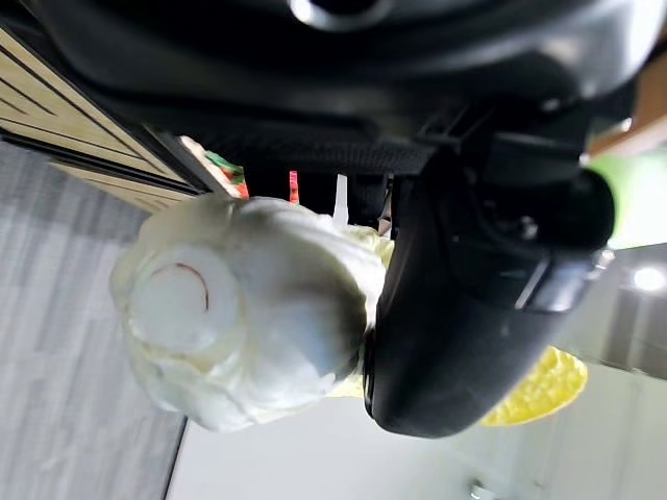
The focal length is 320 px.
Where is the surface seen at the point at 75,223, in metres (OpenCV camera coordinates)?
(-0.925, -0.132, 1.063)

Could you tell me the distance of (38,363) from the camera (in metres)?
1.033

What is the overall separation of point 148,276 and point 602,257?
0.349 feet

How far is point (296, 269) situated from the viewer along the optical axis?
91 millimetres

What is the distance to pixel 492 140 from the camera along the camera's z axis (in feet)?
0.167

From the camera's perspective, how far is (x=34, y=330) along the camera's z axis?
99.7cm

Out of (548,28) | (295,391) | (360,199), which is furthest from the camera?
(360,199)

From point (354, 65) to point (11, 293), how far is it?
129.7 centimetres

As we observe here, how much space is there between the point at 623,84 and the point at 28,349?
144.9cm

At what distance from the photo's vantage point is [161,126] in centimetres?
6.2

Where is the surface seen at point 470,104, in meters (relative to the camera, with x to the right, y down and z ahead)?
(0.020, -0.026, 0.052)

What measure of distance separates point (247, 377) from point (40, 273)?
1291 mm

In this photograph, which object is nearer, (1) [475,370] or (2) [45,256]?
(1) [475,370]

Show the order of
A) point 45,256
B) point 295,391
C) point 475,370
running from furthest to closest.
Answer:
1. point 45,256
2. point 295,391
3. point 475,370

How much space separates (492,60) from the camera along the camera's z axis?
0.148ft

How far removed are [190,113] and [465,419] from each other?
87mm

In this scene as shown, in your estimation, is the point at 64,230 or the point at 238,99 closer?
the point at 238,99

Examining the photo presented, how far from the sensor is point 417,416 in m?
0.078

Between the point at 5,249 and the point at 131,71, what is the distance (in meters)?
1.212

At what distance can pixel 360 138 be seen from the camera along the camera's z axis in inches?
2.37

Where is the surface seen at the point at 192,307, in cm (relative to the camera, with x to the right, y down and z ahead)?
(-4.3, 1.3, 8.7)

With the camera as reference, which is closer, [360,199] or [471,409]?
[471,409]

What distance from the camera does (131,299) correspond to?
92 millimetres
